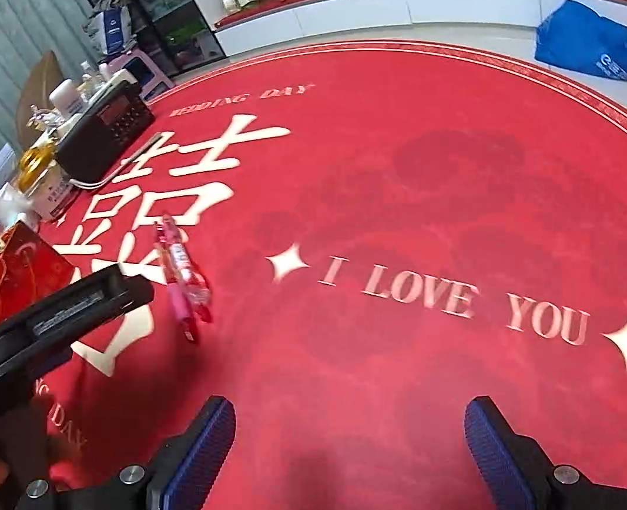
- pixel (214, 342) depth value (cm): 20.4
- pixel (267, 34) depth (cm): 165.6
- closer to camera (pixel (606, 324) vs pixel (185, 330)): pixel (606, 324)
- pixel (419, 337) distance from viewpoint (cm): 16.1
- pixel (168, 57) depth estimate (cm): 204.2
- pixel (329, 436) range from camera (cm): 14.8
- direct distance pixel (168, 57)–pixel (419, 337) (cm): 255.5
